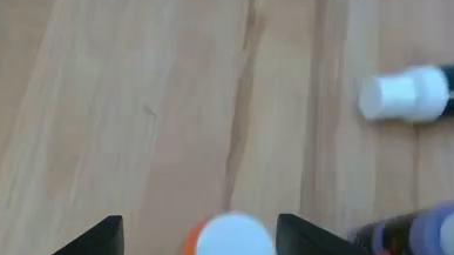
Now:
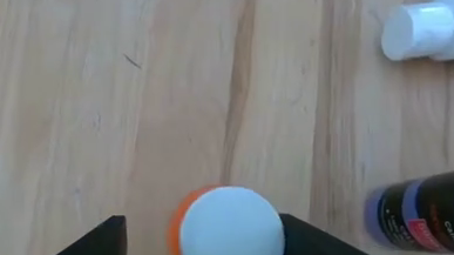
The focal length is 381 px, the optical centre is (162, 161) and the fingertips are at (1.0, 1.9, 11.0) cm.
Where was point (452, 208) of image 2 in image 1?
[407, 242]
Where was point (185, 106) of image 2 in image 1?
[193, 149]
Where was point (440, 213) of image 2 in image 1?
[399, 246]
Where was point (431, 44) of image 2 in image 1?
[396, 109]
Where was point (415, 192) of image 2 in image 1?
[382, 228]
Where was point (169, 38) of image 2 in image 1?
[181, 93]
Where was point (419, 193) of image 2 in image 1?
[385, 229]
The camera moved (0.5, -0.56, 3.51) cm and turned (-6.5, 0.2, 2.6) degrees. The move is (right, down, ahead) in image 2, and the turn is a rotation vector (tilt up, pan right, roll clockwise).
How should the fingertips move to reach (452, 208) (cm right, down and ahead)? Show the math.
Same point in image 1: (407, 242)
Lens distortion: small
Without the rotation = (407, 242) rotated by (6.5, -0.2, -2.6) degrees = (404, 187)
Shift in x = 404 - 452 = -48 px
Pixels from centre = 404 - 162 = 242 px
Depth = (focal length * move right - pixels from centre * move ahead) / shift = (381 * 0.5 - 242 * 3.51) / (-48) = (190.5 - 849.42) / (-48) = -658.92 / (-48) = 13.7 cm
Right of the camera = (x - centre x) * depth / focal length = (452 - 162) * 13.7 / 381 = 10.4 cm
Down from the camera = (y - centre y) * depth / focal length = (208 - 161) * 13.7 / 381 = 1.7 cm
Offset = (right, down, depth) - fingertips = (10.4, 1.7, 13.7) - (1.0, 1.9, 11.0) = (9.4, -0.2, 2.7) cm
Would the fingertips close on that exact spot? no
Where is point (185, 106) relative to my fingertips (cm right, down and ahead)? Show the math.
Same point in image 1: (193, 149)
Lens distortion: small
Without the rotation = (193, 149) rotated by (6.5, -0.2, -2.6) degrees = (190, 104)
Shift in x = 190 - 185 = 5 px, too small to triangulate
Depth ≈ 20.6 cm
Right of the camera = (x - centre x) * depth / focal length = (185 - 162) * 20.6 / 381 = 1.2 cm
Down from the camera = (y - centre y) * depth / focal length = (106 - 161) * 20.6 / 381 = -3.0 cm
Offset = (right, down, depth) - fingertips = (1.2, -3.0, 20.6) - (1.0, 1.9, 11.0) = (0.2, -4.9, 9.6) cm
Would the fingertips close on that exact spot? no
